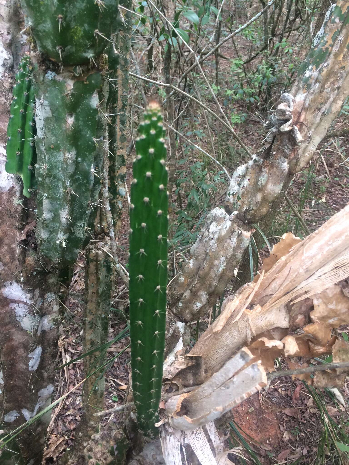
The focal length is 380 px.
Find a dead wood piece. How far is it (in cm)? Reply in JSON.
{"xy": [218, 392], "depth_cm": 52.5}
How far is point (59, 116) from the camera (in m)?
0.541
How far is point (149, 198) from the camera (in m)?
0.450
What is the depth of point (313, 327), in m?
0.533
